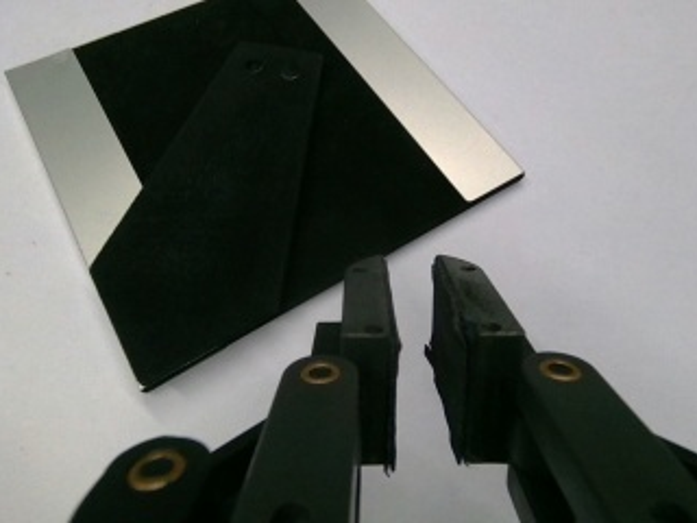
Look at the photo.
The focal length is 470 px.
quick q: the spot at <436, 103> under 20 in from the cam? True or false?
True
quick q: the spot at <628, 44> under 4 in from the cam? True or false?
False
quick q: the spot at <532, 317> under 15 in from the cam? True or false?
True
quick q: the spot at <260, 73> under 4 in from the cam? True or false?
False
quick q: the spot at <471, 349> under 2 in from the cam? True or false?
False
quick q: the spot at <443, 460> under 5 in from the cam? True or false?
False
